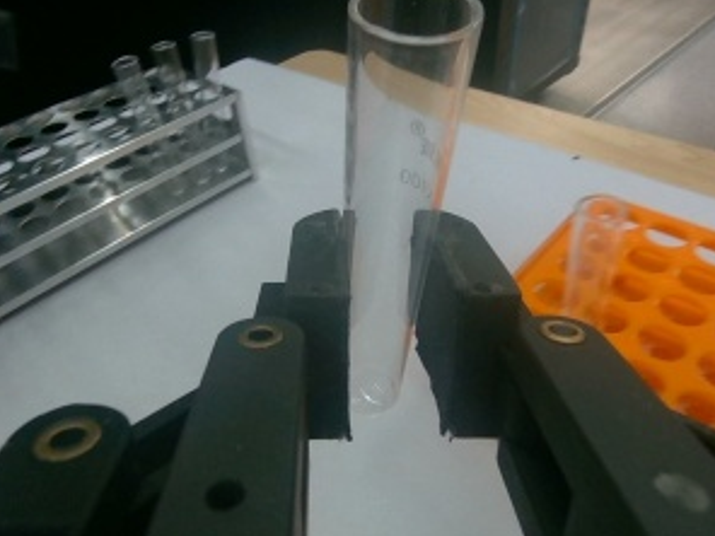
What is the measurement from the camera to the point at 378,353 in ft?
0.321

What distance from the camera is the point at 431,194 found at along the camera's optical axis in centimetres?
7.5

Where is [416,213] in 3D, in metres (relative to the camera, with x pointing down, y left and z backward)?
(-0.008, -0.009, -0.076)

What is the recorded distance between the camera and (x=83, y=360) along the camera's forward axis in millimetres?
288

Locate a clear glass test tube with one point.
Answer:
(402, 177)

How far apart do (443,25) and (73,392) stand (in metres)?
0.275

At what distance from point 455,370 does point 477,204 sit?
301 millimetres

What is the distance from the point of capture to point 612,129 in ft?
1.531

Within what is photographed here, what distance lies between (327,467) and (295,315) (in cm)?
17.7

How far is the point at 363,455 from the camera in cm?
23.7

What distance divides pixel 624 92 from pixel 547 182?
1.886m

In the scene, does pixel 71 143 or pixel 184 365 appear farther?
pixel 71 143

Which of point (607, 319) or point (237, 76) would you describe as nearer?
point (607, 319)

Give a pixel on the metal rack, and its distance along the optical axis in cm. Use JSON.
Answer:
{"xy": [37, 213], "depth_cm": 32.2}

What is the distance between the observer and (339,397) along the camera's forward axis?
3.26 inches

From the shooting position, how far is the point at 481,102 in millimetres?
523

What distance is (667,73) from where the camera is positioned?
2.056 m

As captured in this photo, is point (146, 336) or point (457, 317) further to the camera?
point (146, 336)

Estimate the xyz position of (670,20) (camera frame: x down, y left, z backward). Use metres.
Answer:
(-1.161, -1.464, -2.465)
